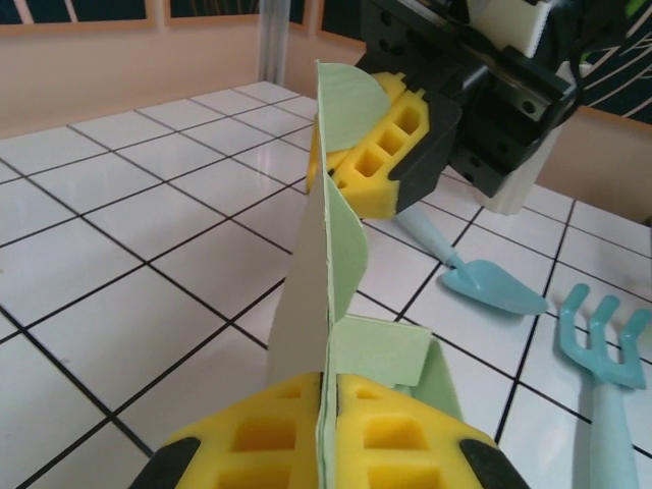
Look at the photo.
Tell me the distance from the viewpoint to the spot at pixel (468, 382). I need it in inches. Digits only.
11.7

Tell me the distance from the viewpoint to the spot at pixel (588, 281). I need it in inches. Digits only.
16.7

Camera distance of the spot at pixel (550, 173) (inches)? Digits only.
25.2

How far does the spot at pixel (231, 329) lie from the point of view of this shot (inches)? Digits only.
12.0

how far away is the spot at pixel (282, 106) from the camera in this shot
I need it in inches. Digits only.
27.7

